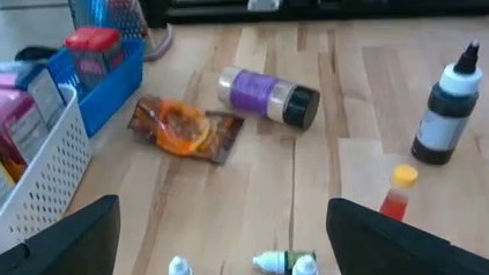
If the orange-brown packet located at (195, 133) and the tall dark bottle located at (453, 96) exchange spots in this image, where does the tall dark bottle located at (453, 96) sit relative to the orange-brown packet located at (195, 133), right or left?
=> left
If you walked around to the far side and faced the camera, would the tall dark bottle located at (453, 96) be on your left or right relative to the orange-brown packet located at (195, 133)?
=> left
Sharing only one half of the picture, left or right, which half would mostly leave out the blue bin located at (101, 102)?
=> right
